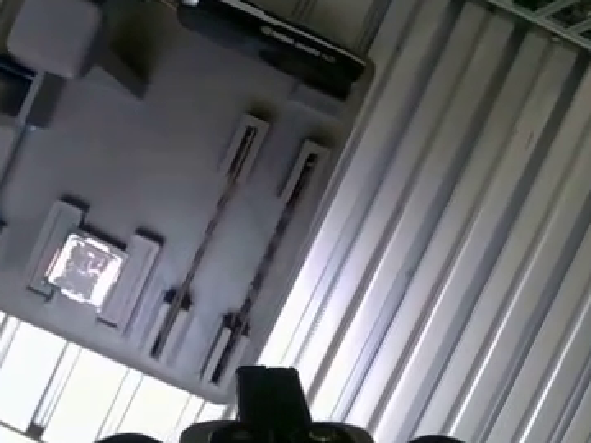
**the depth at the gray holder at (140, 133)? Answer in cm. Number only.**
35.8

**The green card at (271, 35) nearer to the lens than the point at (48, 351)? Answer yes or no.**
Yes

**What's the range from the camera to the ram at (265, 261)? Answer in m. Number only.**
0.372

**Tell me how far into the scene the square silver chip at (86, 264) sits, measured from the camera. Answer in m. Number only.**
0.350

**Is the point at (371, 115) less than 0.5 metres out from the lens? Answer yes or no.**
Yes

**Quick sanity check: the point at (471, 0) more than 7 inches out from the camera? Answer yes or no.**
Yes

